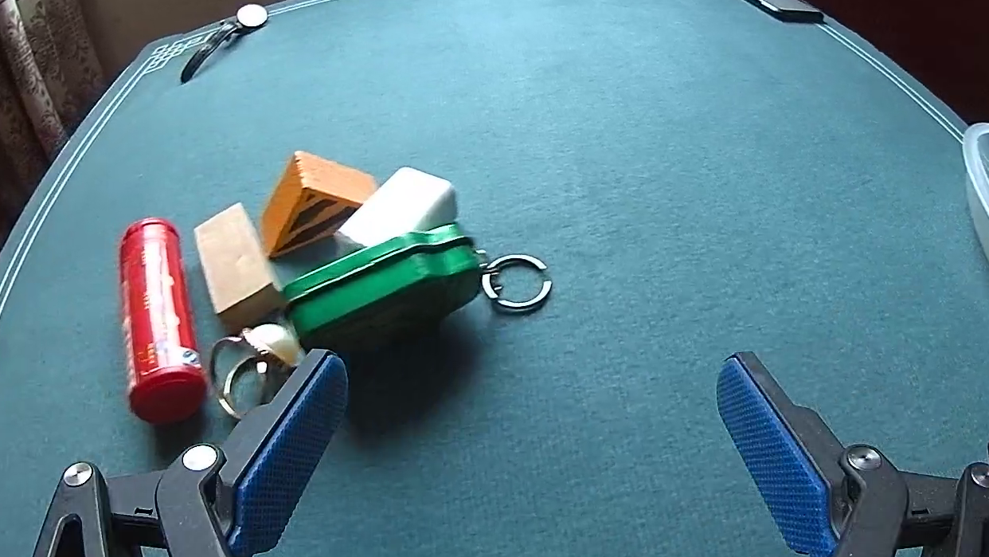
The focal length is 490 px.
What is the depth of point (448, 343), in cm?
16.5
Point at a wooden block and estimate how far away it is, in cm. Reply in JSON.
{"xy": [318, 195], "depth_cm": 18.5}
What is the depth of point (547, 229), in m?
0.204
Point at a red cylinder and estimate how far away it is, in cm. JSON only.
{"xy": [167, 374], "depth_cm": 12.3}
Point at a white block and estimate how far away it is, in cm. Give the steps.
Position in the image: (410, 202)
Edge pixels: (350, 217), (453, 188)
Apparent size = √((453 − 350)² + (217 − 188)²) = 107 px
Actual size ≈ 4.2 cm
Depth = focal length × actual size ÷ apparent size = 490 × 4.2 ÷ 107 = 19.2 cm
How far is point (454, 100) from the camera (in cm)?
27.6
